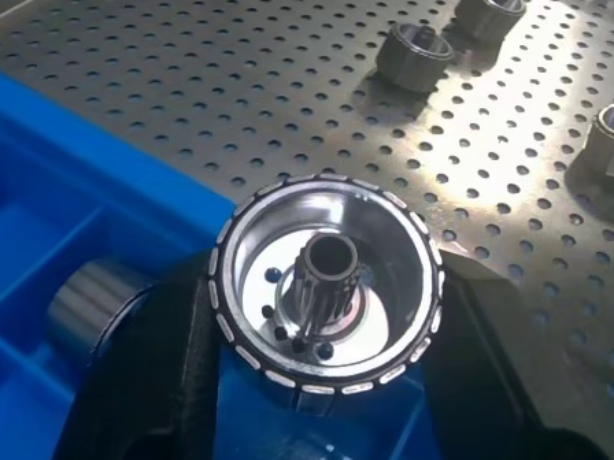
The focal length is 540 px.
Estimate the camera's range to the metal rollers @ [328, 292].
8.5 cm
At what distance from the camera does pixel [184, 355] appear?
7.1 cm
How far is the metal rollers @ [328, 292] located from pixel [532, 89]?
28.0 cm
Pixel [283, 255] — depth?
9.9 cm
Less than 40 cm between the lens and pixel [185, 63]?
yes
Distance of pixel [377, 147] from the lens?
26.8 cm
